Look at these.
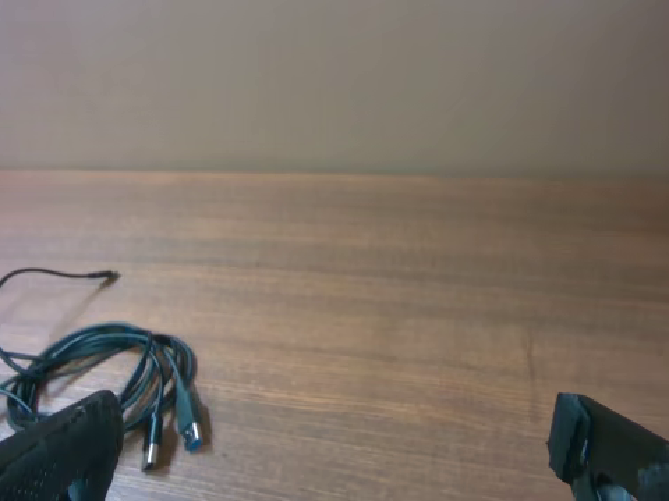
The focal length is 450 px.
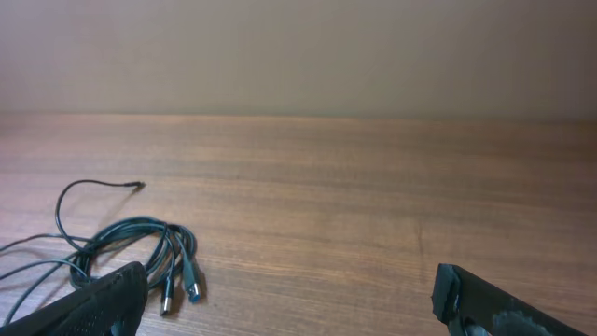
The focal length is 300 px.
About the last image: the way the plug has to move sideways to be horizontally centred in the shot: right.
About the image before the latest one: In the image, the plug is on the left.
